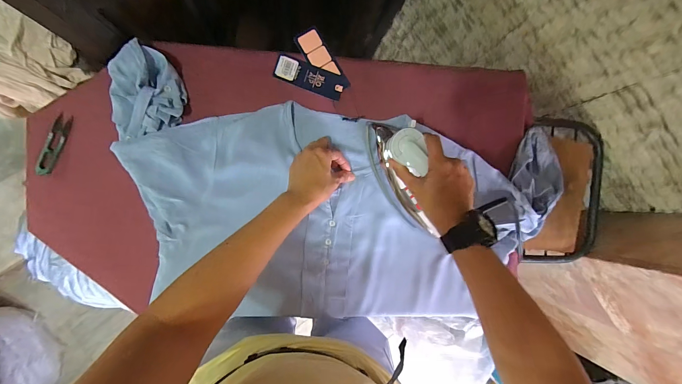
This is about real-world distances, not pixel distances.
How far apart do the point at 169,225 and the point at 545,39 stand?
77.1cm

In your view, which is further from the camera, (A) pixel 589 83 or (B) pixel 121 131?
(A) pixel 589 83

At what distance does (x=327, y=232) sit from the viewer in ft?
1.708

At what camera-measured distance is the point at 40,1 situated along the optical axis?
34.5 cm

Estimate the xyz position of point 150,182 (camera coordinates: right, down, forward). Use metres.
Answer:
(-0.306, -0.015, 0.475)

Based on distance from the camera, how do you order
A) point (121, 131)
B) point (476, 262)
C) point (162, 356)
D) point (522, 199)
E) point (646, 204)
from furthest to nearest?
point (646, 204) > point (522, 199) > point (121, 131) > point (476, 262) > point (162, 356)

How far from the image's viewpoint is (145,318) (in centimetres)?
27.8

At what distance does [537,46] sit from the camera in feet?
1.966

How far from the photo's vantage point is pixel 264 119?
498 mm

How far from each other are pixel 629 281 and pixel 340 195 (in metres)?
0.549

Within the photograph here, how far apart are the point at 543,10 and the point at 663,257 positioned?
0.483 m

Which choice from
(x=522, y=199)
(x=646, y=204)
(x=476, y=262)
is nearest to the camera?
(x=476, y=262)

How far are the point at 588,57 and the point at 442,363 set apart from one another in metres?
0.911

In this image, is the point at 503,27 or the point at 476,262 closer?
the point at 476,262

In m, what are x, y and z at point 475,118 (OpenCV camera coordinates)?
(0.254, -0.138, 0.557)

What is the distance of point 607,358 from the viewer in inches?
29.47

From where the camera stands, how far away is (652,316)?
1.765 ft

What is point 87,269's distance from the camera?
0.483 meters

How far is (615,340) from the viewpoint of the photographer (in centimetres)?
67.6

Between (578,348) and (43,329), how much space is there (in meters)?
1.889

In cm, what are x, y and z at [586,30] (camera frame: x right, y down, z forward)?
(42.2, -27.8, 50.8)

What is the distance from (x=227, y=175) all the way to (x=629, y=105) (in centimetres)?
71.0
